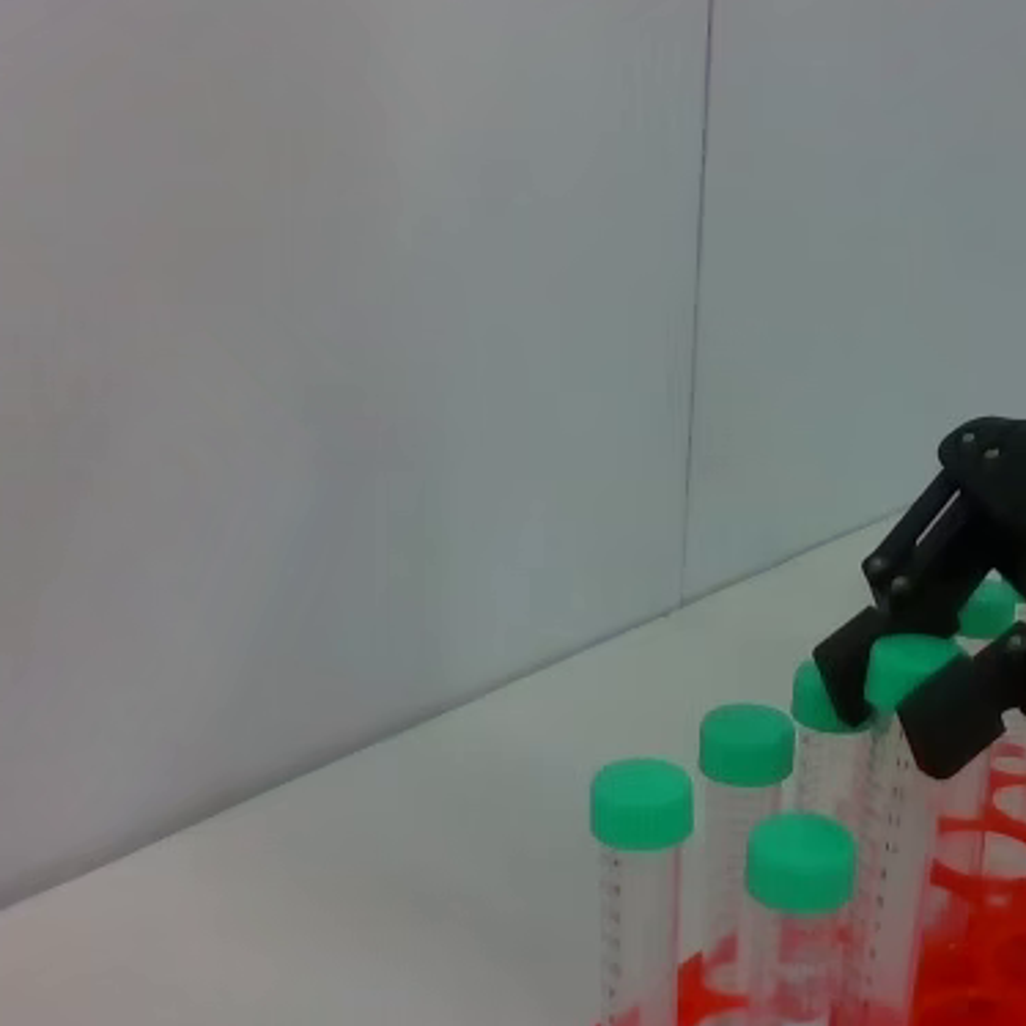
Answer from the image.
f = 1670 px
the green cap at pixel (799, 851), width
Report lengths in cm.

About 2.0 cm.

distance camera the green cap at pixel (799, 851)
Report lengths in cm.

About 31.9 cm.

